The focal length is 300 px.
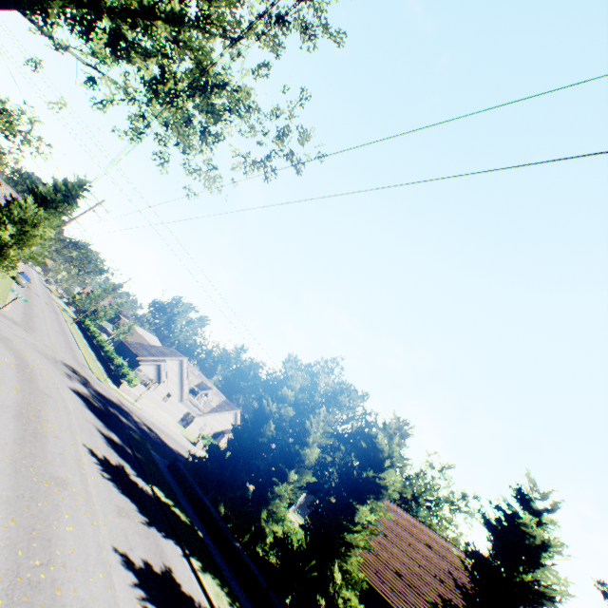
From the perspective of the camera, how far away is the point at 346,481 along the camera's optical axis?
15.5m

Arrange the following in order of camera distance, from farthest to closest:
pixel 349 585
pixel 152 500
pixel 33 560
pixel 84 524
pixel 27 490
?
1. pixel 152 500
2. pixel 349 585
3. pixel 84 524
4. pixel 27 490
5. pixel 33 560

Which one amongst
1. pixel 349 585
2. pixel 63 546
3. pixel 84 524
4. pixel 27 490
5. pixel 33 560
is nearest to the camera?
pixel 33 560

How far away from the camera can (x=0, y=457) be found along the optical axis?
28.5 feet

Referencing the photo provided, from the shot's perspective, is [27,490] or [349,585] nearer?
[27,490]

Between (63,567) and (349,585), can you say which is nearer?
(63,567)

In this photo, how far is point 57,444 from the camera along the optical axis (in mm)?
11906

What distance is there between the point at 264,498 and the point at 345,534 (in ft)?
16.0

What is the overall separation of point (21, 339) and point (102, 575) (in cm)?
1941

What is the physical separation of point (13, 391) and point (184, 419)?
51.0m

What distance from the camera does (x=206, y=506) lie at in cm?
1725

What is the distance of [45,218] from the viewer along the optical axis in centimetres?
1625

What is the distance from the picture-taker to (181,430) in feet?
141

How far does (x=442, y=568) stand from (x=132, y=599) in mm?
16047

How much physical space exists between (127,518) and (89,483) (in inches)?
75.3

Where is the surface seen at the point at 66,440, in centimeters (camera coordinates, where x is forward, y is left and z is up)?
(1282, 1000, -575)

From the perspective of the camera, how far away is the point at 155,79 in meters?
15.8

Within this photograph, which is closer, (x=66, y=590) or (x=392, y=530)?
(x=66, y=590)

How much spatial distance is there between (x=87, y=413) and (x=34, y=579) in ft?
44.9

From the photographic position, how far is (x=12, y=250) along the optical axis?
1577 cm

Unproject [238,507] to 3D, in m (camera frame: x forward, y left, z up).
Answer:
(16.64, 3.56, -11.15)

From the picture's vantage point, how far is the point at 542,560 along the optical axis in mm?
10812

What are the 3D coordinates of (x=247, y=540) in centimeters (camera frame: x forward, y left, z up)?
(1520, 283, -1181)
